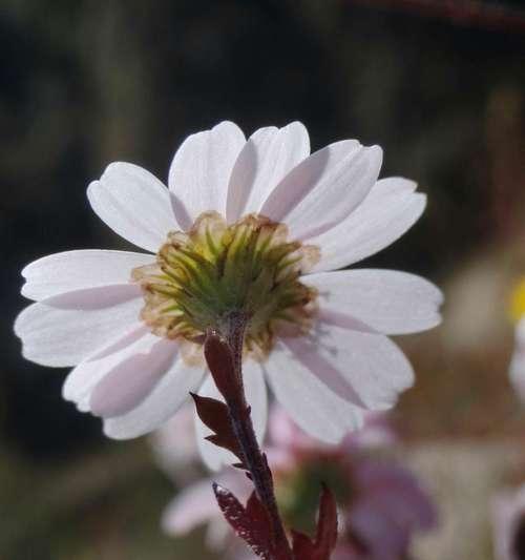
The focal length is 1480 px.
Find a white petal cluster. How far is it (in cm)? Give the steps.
Pixel: (235, 191)
Opposite edges: (15, 327), (418, 216)
Apparent span = √((418 - 15)² + (327 - 216)²) = 418 px
True span ≈ 2.5 cm
Distance = focal length · true span / apparent span = 1480 · 2.5 / 418 = 8.9 cm
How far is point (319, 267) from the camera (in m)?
0.091
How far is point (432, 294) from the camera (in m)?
0.088
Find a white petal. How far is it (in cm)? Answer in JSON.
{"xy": [379, 298], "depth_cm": 8.9}
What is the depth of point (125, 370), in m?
0.087
